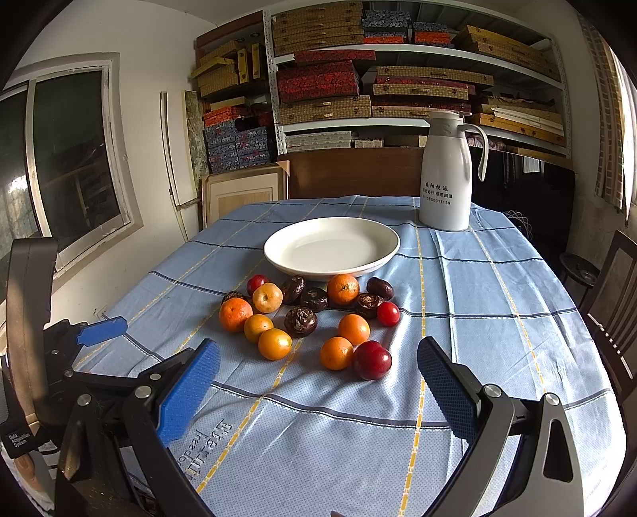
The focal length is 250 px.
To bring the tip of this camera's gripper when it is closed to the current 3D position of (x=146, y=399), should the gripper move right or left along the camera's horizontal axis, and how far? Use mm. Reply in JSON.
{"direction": "left", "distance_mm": 59}

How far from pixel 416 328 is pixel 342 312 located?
0.104 meters

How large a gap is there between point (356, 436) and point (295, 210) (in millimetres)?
692

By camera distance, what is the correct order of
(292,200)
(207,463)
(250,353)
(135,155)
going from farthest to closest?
(135,155)
(292,200)
(250,353)
(207,463)

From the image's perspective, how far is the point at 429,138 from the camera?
498 millimetres

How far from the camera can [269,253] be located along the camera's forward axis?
0.450 m

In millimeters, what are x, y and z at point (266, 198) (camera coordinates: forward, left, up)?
(1426, 324, 439)

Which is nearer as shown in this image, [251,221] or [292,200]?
[251,221]

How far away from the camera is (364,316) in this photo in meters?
0.318

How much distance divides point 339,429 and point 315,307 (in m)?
0.175

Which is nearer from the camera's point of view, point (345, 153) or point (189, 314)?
point (189, 314)

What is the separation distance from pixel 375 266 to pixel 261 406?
0.253 metres

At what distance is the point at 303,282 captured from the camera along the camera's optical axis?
0.367m

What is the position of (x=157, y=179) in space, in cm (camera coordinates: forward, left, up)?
(120.5, 101.0, 57.1)

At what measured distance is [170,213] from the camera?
53.36 inches

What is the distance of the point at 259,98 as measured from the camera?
59.27 inches

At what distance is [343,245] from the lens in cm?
50.1

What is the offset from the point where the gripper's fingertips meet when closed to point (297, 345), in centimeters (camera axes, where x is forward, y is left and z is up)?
(16.2, 2.8, -5.6)

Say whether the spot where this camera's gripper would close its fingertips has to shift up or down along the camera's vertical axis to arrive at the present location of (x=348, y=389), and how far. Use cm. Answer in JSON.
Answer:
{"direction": "down", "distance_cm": 8.5}

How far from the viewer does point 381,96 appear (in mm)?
1073

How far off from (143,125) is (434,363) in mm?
1684

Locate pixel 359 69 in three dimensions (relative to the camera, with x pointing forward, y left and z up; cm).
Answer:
(110.7, -24.1, 123.0)

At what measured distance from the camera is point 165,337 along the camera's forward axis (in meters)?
0.312

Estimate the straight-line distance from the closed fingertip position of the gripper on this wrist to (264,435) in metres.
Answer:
0.139

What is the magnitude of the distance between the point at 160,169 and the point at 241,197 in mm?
587

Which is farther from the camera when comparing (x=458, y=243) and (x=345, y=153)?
(x=345, y=153)

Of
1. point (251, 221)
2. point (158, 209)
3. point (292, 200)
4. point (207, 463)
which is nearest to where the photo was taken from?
point (207, 463)
